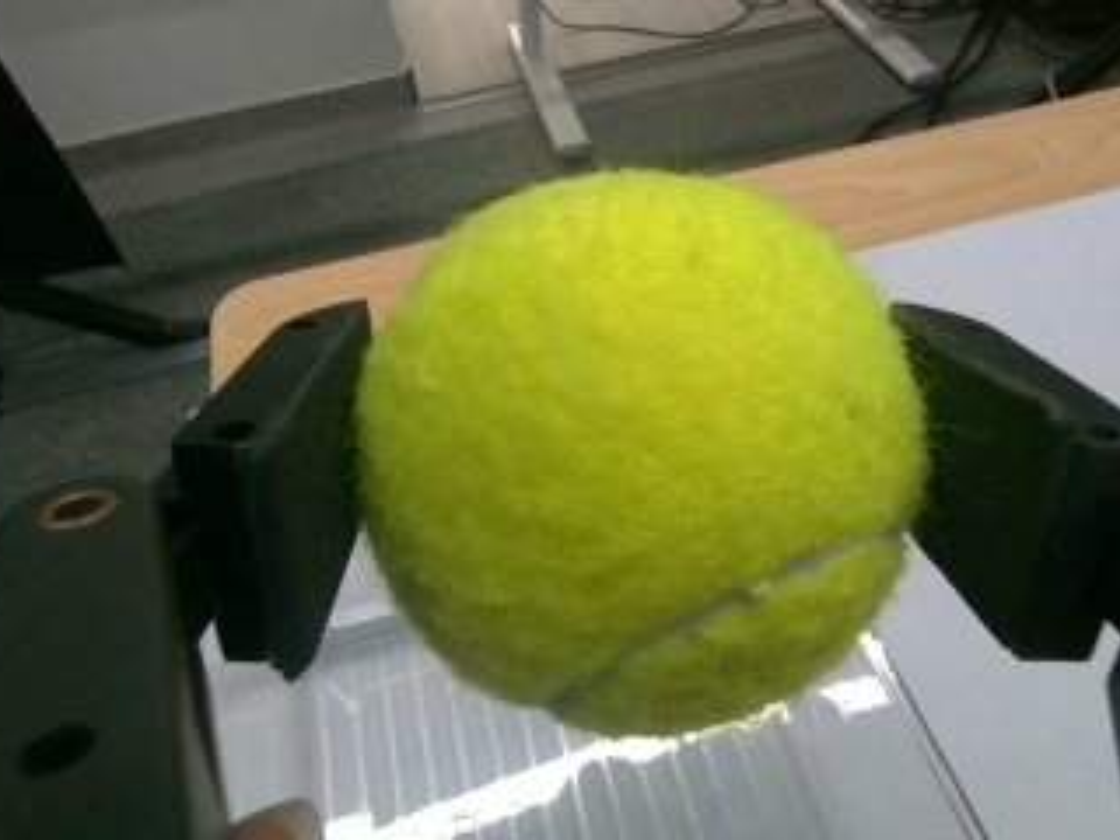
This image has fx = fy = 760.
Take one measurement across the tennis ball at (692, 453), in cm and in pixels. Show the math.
Actual size ≈ 6.8 cm
Opposite edges: (358, 453), (922, 453)
Size in the image = 922 - 358 = 564 px
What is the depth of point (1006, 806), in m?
0.22
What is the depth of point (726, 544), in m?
0.08
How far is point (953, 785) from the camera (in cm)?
22.3
